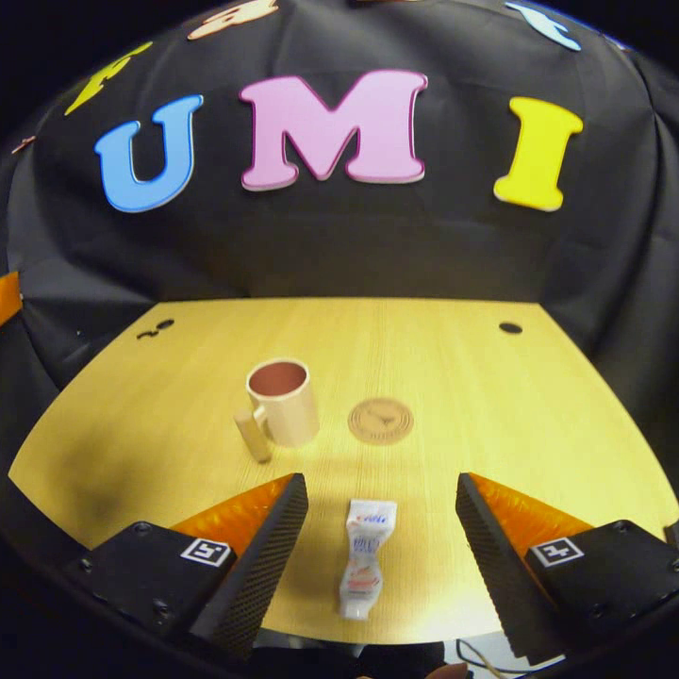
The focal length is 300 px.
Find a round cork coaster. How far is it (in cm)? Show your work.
Location: (381, 416)
Edges: (348, 421), (412, 421)
Span in the image = 412 − 348 = 64 px
True span ≈ 9.2 cm
Depth = focal length × true span / span in the image = 300 × 9.2 / 64 = 43.1 cm
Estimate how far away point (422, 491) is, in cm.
32.4
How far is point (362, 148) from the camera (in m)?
0.46
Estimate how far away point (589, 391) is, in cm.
46.5
